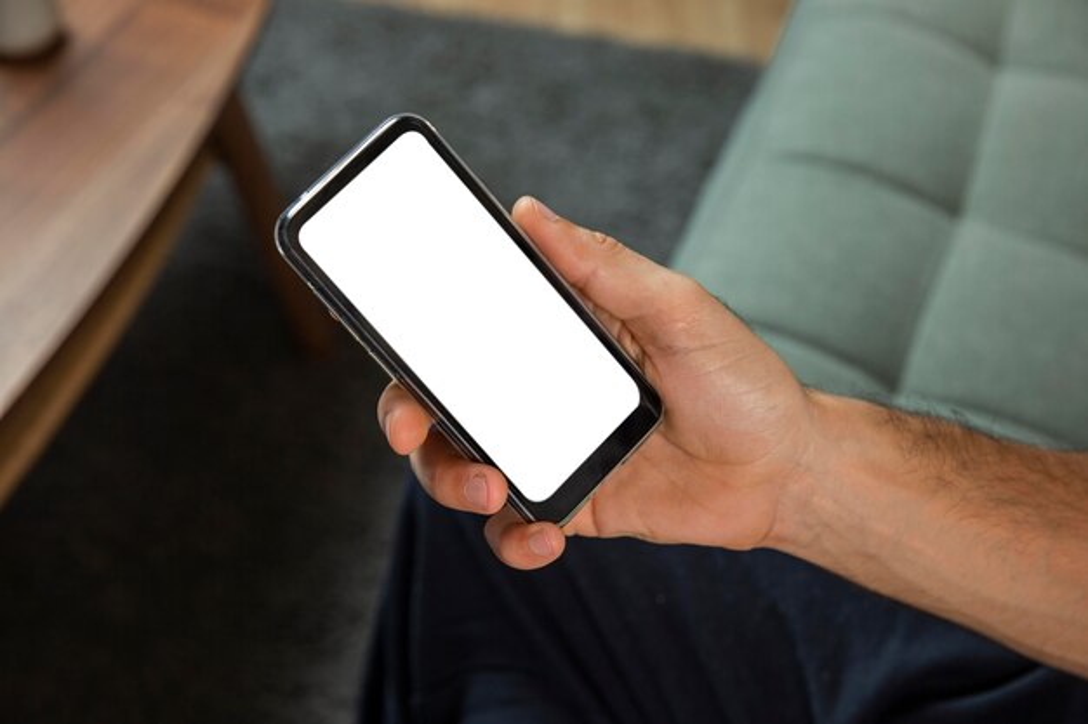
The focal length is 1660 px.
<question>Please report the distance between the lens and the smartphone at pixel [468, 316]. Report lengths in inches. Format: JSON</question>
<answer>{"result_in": 24}</answer>
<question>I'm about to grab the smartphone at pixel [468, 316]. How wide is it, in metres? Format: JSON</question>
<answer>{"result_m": 0.07}</answer>
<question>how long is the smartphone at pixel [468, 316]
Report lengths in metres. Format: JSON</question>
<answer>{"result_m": 0.15}</answer>
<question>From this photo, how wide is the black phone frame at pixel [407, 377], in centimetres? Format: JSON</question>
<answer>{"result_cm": 7}</answer>
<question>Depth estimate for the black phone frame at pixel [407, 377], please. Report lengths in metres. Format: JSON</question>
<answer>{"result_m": 0.60}</answer>
